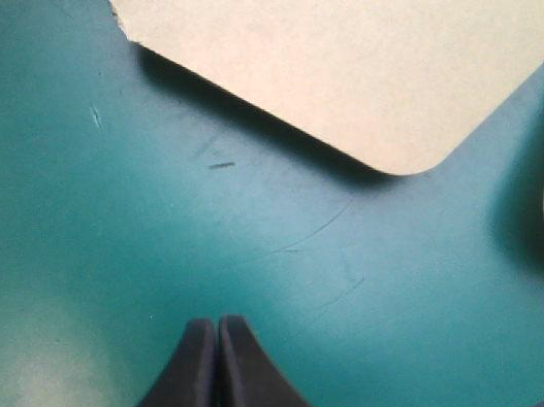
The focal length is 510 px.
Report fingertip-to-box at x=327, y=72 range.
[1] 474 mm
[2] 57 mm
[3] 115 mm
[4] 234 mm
3
